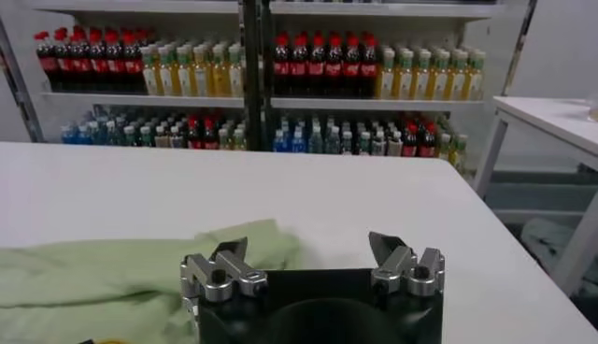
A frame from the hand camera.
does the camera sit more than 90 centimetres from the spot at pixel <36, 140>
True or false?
true

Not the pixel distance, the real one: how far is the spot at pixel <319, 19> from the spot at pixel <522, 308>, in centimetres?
About 140.0 centimetres, straight-line.

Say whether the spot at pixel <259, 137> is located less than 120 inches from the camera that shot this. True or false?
true

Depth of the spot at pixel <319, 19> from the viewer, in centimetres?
It's roughly 141.8 centimetres from the lens.

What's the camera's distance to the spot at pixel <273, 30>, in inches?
Close to 48.7 inches.

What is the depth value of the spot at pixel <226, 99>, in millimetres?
Somewhere near 1287 millimetres.

